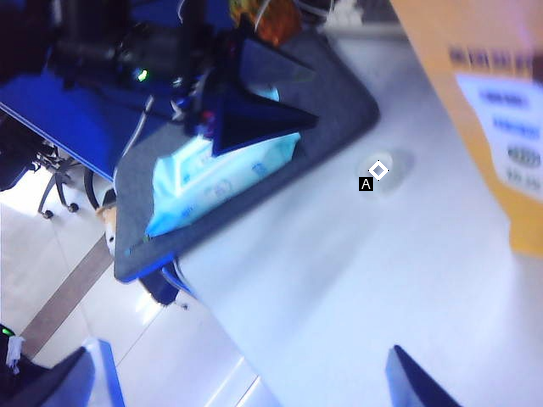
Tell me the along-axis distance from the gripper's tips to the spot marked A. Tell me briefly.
Roughly 0.307 meters ahead of the tips.
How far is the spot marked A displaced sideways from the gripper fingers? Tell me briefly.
Estimate: 0.110 meters to the right.
